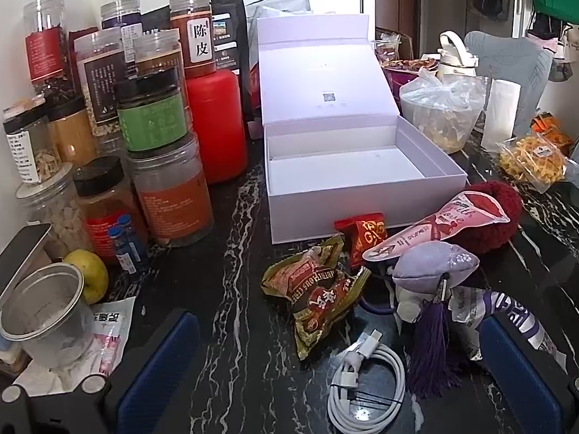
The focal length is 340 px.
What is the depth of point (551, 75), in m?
1.780
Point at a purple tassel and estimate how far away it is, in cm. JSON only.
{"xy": [433, 374], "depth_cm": 20.7}
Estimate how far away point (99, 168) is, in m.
0.287
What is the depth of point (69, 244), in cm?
29.3
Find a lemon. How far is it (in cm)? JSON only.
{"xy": [93, 269], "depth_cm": 26.0}
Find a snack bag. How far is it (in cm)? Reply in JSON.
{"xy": [317, 289], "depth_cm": 24.4}
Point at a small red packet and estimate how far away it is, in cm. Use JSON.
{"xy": [366, 229], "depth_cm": 31.9}
